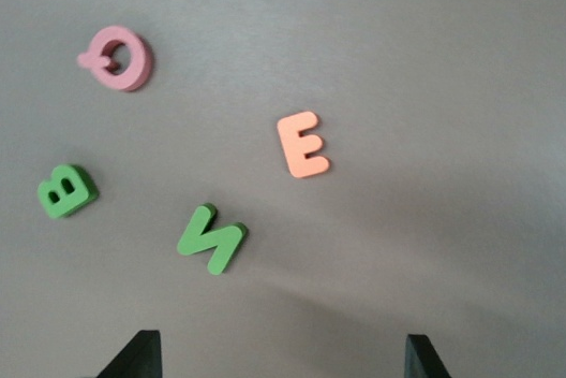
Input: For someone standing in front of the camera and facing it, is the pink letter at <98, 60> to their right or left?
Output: right
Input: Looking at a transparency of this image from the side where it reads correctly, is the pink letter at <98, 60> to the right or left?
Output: left
